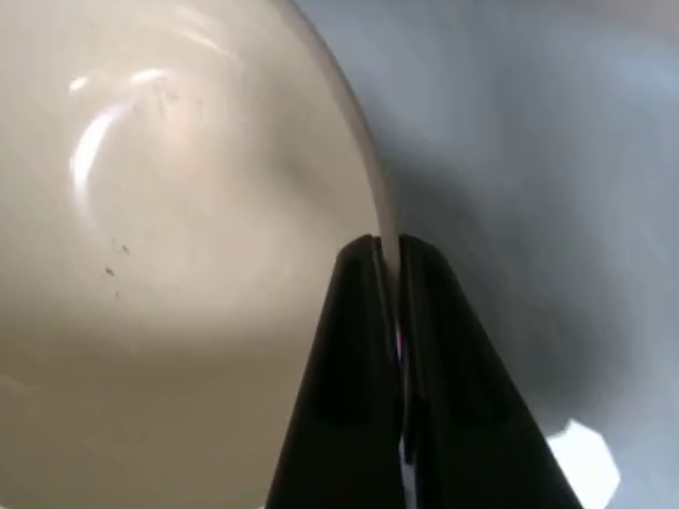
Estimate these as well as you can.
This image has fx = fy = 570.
How far away does the spot at column 545, row 20 sit from the point where this was shot (inches)? Answer: 23.0
How far away does the spot at column 671, row 443 sit from the point where this was shot (inches)? Answer: 23.1
How far away does the spot at column 613, row 284 sit from the point where this was shot (inches)? Answer: 23.3
